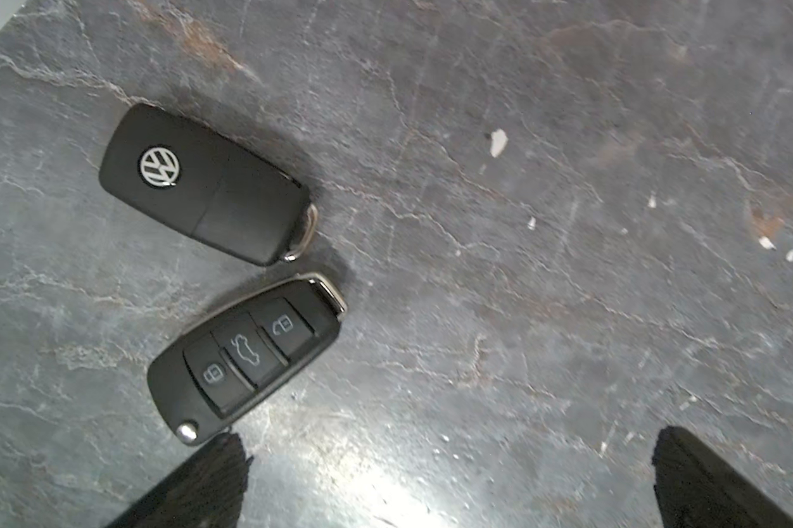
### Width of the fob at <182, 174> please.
3.3 centimetres

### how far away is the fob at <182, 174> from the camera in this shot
14.2 centimetres

